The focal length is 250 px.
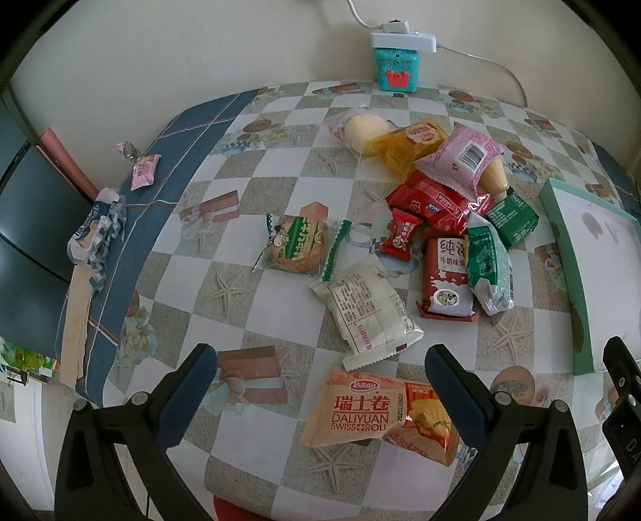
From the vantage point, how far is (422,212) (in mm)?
199

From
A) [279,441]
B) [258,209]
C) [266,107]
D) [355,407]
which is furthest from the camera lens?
[266,107]

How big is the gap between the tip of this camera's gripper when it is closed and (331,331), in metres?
0.065

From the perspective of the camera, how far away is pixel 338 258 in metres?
0.221

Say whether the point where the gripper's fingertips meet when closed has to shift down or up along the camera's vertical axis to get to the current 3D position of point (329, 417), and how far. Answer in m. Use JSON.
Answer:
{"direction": "down", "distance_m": 0.053}

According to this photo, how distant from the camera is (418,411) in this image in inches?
4.88

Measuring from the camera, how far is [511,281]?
0.158 meters

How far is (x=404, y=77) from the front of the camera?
1.019ft

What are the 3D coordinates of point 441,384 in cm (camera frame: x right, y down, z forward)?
(5.0, 4.5, 8.6)

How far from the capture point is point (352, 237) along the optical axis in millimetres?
228

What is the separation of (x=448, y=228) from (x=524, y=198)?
0.485 feet

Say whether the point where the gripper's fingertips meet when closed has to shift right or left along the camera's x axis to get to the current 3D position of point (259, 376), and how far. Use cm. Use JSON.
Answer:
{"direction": "left", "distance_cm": 4.9}

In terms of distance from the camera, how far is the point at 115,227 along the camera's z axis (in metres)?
0.281

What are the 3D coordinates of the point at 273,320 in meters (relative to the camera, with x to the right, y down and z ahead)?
(-0.039, 0.039, 0.206)

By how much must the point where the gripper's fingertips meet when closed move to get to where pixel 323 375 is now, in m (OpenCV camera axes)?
(0.003, 0.042, 0.049)

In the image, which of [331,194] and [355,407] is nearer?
[355,407]

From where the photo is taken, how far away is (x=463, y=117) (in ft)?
0.951

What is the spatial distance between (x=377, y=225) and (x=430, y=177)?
70 mm

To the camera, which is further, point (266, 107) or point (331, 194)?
point (266, 107)

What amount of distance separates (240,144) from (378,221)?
26.2 centimetres

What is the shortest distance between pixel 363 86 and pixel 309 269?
40.3 cm

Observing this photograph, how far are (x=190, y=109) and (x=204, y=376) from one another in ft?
2.340

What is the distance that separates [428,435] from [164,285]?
0.290m

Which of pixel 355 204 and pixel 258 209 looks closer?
pixel 355 204

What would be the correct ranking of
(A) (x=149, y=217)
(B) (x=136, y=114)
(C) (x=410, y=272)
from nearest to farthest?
(C) (x=410, y=272) < (A) (x=149, y=217) < (B) (x=136, y=114)

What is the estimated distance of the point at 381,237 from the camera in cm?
22.2

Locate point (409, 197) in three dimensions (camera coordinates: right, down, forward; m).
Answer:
(0.083, -0.072, 0.210)
